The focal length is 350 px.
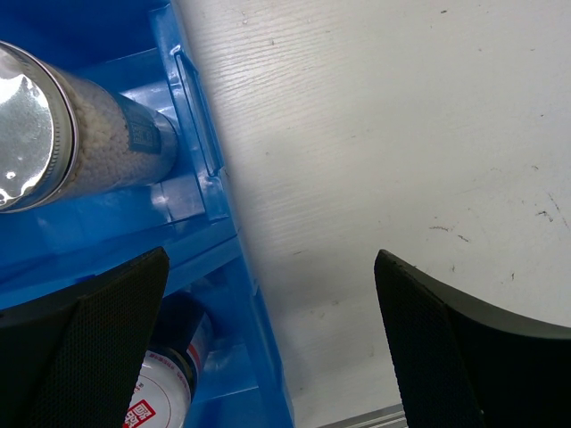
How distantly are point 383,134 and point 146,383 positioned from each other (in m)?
0.226

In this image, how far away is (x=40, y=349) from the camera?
0.072 metres

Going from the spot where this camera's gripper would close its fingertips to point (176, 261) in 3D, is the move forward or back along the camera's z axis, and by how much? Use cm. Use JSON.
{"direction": "forward", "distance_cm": 2.8}

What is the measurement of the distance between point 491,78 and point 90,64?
293 millimetres

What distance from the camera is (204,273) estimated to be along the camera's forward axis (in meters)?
0.192

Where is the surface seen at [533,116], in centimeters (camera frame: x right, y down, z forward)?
(19.0, -7.9, 26.5)

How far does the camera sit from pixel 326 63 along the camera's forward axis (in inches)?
10.02

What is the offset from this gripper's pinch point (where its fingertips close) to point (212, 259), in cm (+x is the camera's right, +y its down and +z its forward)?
(-3.5, 0.6, 4.9)

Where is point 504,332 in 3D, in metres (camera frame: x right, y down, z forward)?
(0.041, 0.021, 0.064)

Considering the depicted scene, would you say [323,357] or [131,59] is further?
[323,357]

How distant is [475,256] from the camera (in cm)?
28.2

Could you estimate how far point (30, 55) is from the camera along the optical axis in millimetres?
119

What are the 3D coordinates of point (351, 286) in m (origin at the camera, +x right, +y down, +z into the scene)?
(0.053, 0.054, 0.282)

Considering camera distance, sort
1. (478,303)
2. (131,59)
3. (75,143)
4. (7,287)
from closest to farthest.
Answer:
(478,303)
(75,143)
(7,287)
(131,59)

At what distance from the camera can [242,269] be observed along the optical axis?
22.3 centimetres

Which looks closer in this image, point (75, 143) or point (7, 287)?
point (75, 143)

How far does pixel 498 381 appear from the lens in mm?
64

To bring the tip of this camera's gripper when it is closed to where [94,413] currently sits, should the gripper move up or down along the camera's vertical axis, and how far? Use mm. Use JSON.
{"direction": "down", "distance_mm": 36}

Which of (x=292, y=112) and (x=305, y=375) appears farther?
(x=305, y=375)

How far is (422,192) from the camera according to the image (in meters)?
0.272

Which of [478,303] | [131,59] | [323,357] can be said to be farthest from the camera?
[323,357]

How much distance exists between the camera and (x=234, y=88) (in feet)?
0.838

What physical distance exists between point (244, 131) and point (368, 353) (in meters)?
0.207

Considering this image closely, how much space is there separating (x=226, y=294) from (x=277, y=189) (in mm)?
93

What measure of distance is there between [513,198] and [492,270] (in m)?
0.060

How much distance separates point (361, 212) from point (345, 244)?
0.093ft

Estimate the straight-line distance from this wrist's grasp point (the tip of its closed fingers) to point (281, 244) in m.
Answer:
0.125
